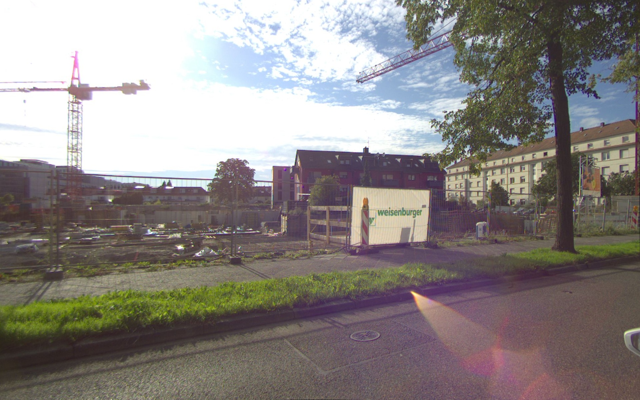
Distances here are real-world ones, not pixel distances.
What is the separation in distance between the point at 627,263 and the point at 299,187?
2453 inches

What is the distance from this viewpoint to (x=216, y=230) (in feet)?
167

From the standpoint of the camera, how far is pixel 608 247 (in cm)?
1073

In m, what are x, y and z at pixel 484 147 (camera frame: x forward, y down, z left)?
(10.41, -1.67, -5.13)

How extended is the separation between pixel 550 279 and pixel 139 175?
9.31m

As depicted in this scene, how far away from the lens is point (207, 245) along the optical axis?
95.2 ft

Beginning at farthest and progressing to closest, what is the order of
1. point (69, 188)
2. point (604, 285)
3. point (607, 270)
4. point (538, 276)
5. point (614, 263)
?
1. point (69, 188)
2. point (614, 263)
3. point (607, 270)
4. point (538, 276)
5. point (604, 285)

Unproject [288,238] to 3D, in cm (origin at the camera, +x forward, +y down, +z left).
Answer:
(4008, 418, 417)

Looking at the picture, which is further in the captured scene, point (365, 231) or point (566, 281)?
point (365, 231)

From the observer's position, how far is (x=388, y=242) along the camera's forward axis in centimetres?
1074

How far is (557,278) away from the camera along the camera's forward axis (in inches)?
292

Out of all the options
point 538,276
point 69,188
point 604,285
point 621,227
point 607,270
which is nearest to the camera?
point 604,285

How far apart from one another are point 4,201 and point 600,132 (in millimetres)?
93602

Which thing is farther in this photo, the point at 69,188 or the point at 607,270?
the point at 69,188

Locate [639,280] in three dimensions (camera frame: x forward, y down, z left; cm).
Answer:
(713, 163, -688)

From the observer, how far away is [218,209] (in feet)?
217

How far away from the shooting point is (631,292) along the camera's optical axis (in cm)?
611

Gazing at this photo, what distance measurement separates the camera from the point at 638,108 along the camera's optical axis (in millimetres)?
12967

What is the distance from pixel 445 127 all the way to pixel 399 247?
3.95m

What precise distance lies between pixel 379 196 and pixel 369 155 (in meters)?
62.7

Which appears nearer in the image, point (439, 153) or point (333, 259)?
point (333, 259)

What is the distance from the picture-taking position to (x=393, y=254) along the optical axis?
9504 millimetres

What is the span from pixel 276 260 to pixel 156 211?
242 ft
